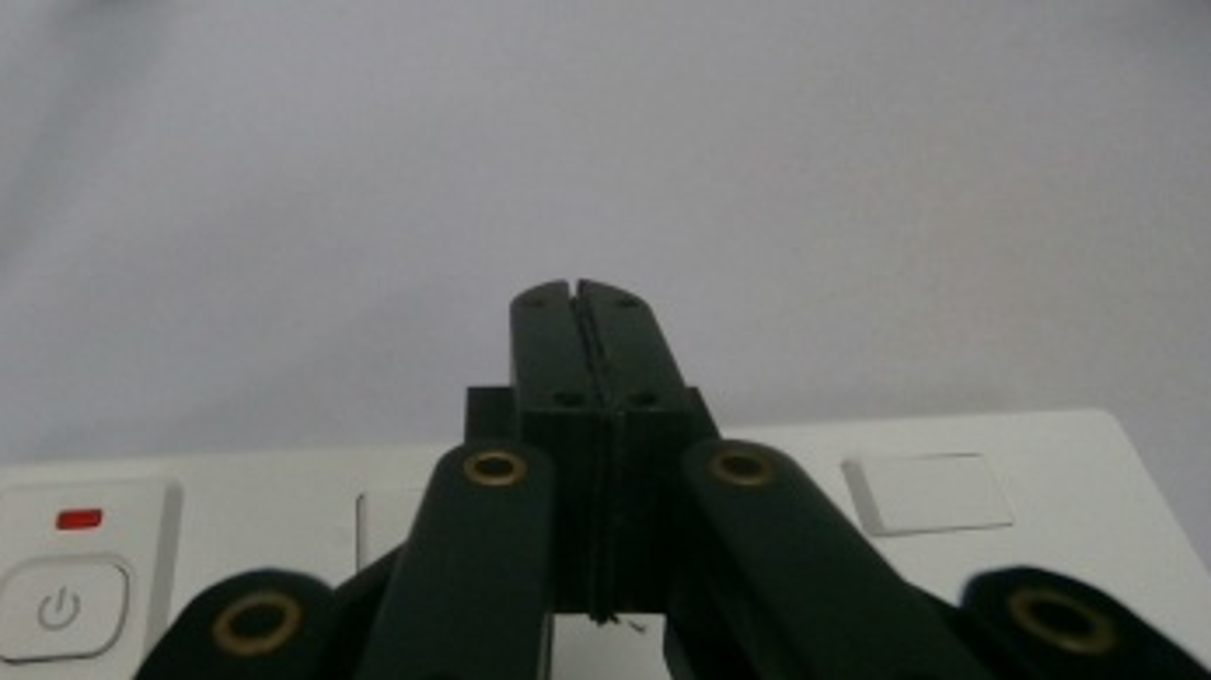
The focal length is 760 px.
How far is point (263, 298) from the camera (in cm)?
17.5
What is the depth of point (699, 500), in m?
0.07
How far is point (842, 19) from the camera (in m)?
0.26
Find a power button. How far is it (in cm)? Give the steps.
Position in the image: (61, 598)
Edge pixels: (61, 563), (61, 657)
Span in the image = 657 − 563 = 94 px
Real span ≈ 1.3 cm
Depth = focal length × real span / span in the image = 760 × 1.3 / 94 = 10.5 cm
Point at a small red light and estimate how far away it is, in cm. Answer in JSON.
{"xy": [78, 521], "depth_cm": 11.8}
